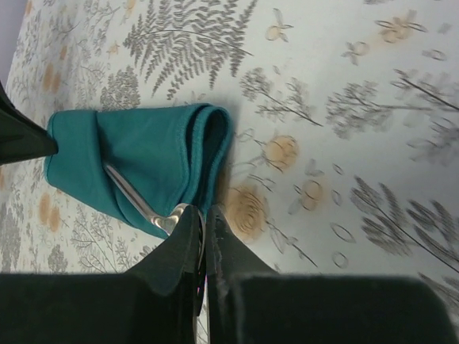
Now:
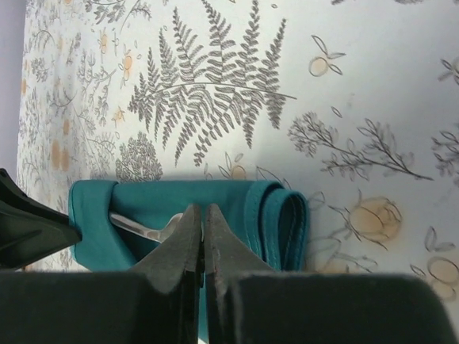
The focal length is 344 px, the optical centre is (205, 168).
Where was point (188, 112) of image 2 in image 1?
[171, 55]
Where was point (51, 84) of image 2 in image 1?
[57, 10]
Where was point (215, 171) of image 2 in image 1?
[181, 104]
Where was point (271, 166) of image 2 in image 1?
[222, 106]
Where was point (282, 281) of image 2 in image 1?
on the gripper
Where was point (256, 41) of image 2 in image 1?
[235, 4]
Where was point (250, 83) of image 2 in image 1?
[223, 38]
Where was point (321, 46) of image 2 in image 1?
[278, 17]
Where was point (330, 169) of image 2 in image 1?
[261, 112]
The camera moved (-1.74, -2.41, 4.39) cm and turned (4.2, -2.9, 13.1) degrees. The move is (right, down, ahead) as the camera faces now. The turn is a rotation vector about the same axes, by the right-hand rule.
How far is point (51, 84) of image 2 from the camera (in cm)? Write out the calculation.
Same point in image 1: (57, 10)
Lens distortion: small
Without the rotation = (57, 10) rotated by (-4.2, 2.9, -13.1) degrees = (53, 76)
Parallax in y = 76 − 84 = -8 px, too small to triangulate
Depth by eye ≈ 45.2 cm
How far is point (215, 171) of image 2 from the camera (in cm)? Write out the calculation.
Same point in image 1: (181, 104)
Lens distortion: small
Without the rotation = (181, 104) rotated by (-4.2, 2.9, -13.1) degrees = (188, 135)
Parallax in y = 135 − 171 = -36 px
Pixels from centre = 135 − 168 = -33 px
Depth = (focal length × move down − pixels from centre × move ahead) / parallax = (344 × (-2.41) − (-33) × 4.39) / (-36) = (-829.04 − (-144.87)) / (-36) = -684.17 / (-36) = 19.0 cm
